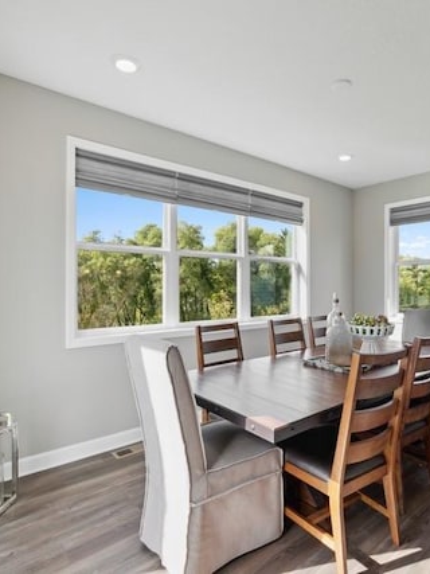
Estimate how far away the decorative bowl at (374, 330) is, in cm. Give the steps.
Edge pixels: (351, 331), (393, 330)
Real size ~ 26.5 cm
Apparent size = sqrt((393 - 351)**2 + (331 - 330)**2) = 42 px
Focal length ~ 380 px
Distance = focal length * real size / apparent size = 380 * 26.5 / 42 = 239.8 cm
